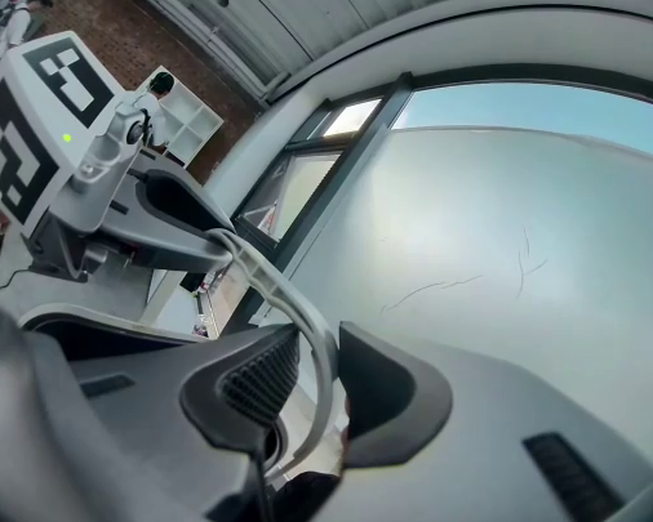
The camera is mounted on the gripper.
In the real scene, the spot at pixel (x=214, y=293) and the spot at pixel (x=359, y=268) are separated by 1215 millimeters, point to point.
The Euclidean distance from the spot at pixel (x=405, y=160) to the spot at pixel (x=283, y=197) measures 1029 millimeters.
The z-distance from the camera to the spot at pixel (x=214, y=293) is 1405 millimeters.
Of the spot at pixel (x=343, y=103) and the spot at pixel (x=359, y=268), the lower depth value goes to the spot at pixel (x=359, y=268).
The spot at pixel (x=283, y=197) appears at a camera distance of 1517 millimeters.
